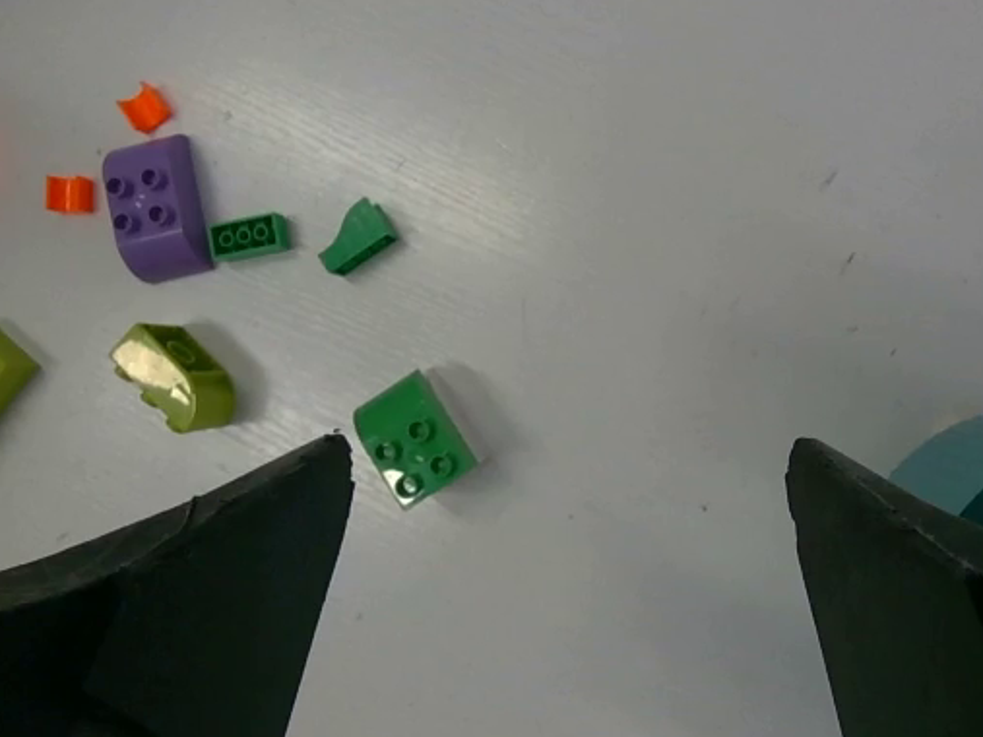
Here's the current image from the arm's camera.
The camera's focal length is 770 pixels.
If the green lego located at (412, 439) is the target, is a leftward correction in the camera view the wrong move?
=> no
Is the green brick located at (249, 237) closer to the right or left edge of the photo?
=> left
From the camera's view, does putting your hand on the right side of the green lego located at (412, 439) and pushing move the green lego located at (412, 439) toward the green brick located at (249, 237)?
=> yes
